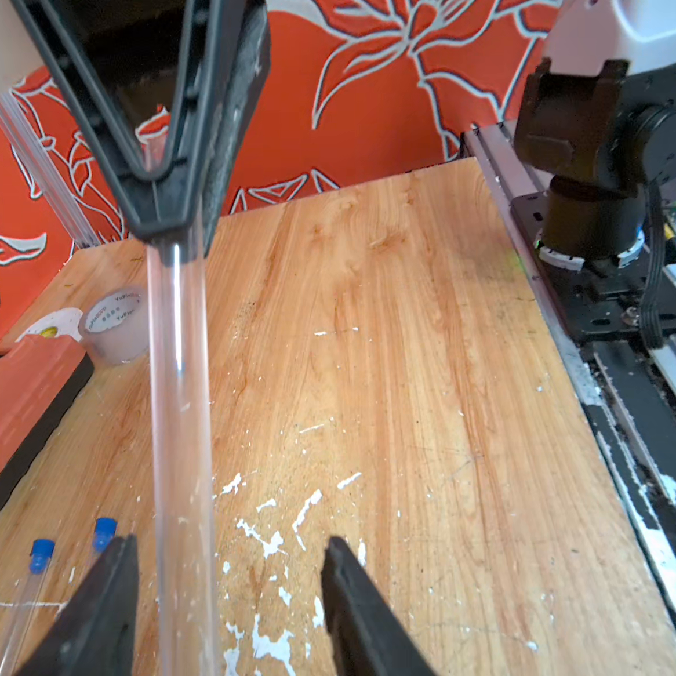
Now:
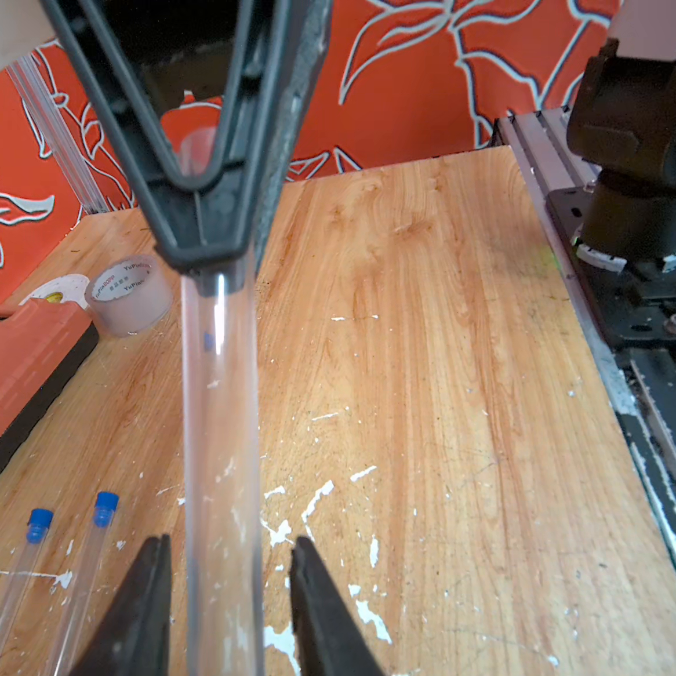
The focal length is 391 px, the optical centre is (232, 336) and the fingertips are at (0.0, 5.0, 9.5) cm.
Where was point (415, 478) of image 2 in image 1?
[398, 481]
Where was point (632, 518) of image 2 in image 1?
[600, 503]
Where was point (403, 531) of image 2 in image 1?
[388, 533]
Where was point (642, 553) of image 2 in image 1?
[610, 536]
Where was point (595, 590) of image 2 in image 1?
[568, 575]
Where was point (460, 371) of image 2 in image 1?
[436, 375]
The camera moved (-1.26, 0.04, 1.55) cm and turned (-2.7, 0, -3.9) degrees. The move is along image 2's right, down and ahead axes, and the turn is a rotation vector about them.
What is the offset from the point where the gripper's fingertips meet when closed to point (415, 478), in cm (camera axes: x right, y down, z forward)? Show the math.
In image 1: (398, 481)
Lens distortion: small
Corrected for the turn = (398, 481) rotated by (2.7, 0, 3.9) degrees = (386, 471)
Disparity in x = 386 - 415 = -29 px
Pixels from centre = 386 - 232 = 154 px
Depth = (focal length * move right - pixels from centre * move ahead) / disparity = (391 * (-1.26) - 154 * 1.55) / (-29) = (-492.66 - 238.7) / (-29) = -731.36 / (-29) = 25.2 cm
Right of the camera ~ 11.8 cm
Down from the camera ~ 8.6 cm
Offset = (right, down, depth) - fingertips = (11.8, 8.6, 25.2) - (0.0, 5.0, 9.5) = (11.8, 3.6, 15.7) cm
Between the fingers? no
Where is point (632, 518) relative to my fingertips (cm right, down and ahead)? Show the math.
In image 1: (600, 503)
Lens distortion: small
Corrected for the turn = (600, 503) rotated by (2.7, 0, 3.9) degrees = (581, 506)
Disparity in x = 581 - 632 = -51 px
Pixels from centre = 581 - 232 = 349 px
Depth = (focal length * move right - pixels from centre * move ahead) / disparity = (391 * (-1.26) - 349 * 1.55) / (-51) = (-492.66 - 540.95) / (-51) = -1033.61 / (-51) = 20.3 cm
Right of the camera ~ 20.8 cm
Down from the camera ~ 8.9 cm
Offset = (right, down, depth) - fingertips = (20.8, 8.9, 20.3) - (0.0, 5.0, 9.5) = (20.8, 3.9, 10.8) cm
Between the fingers? no
